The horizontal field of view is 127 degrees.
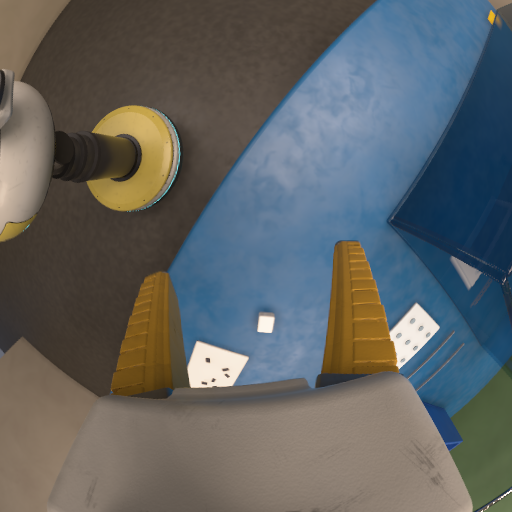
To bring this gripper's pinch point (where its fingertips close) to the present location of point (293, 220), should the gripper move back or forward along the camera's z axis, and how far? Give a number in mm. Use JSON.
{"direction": "forward", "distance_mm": 204}

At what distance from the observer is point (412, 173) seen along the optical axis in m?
0.34

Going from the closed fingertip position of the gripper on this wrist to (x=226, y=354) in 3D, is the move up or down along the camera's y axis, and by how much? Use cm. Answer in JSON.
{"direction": "down", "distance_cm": 20.0}

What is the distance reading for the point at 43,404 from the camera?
1.20 meters

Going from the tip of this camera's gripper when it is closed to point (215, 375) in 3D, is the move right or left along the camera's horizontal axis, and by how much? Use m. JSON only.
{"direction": "left", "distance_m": 0.093}

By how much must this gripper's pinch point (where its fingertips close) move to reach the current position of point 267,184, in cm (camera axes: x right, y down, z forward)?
(2.1, -12.5, 18.4)

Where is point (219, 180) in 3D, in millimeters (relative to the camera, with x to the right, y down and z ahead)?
(-175, -363, 1058)

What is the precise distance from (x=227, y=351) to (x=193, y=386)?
16.7 centimetres

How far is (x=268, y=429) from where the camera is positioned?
36mm

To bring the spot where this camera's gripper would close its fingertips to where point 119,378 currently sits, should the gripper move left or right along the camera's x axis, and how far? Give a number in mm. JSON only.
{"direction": "left", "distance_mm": 46}

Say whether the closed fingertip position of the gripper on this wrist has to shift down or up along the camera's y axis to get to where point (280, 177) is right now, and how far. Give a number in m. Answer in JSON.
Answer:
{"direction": "up", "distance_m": 0.136}

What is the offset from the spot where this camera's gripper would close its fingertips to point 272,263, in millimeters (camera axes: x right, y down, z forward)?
(31, 1, 231)

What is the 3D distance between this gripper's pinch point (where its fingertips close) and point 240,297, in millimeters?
263

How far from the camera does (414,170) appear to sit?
33.7 cm

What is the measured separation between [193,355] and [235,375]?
0.11 meters

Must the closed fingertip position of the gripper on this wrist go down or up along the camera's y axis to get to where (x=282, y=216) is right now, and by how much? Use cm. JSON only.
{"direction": "up", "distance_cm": 7.7}

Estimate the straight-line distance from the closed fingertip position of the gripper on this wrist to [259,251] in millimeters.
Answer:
224

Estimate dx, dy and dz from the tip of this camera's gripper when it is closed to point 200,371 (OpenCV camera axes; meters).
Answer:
(-0.128, 0.259, 0.317)

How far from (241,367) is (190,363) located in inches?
4.64

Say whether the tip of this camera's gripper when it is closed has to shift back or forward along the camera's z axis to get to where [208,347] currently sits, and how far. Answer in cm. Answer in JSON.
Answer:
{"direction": "forward", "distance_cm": 28.9}
